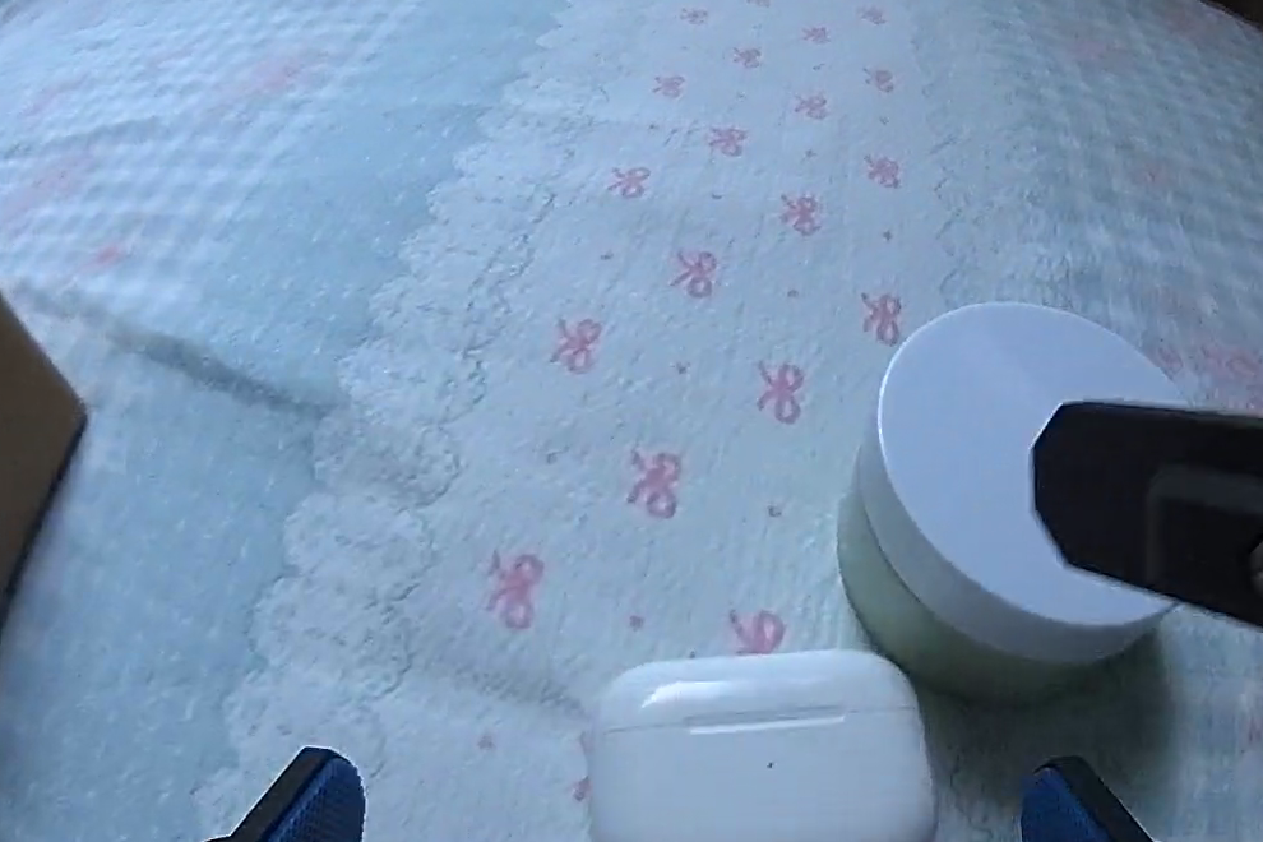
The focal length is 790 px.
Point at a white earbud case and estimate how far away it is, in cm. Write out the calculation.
Pixel: (760, 777)
Edge pixels: (585, 794), (932, 771)
Apparent span = sqrt((932 - 585)^2 + (794 - 771)^2) = 348 px
True span ≈ 5.7 cm
Distance = focal length * true span / apparent span = 790 * 5.7 / 348 = 12.9 cm
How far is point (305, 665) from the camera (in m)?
0.142
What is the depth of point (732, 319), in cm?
18.4
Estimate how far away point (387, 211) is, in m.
0.199
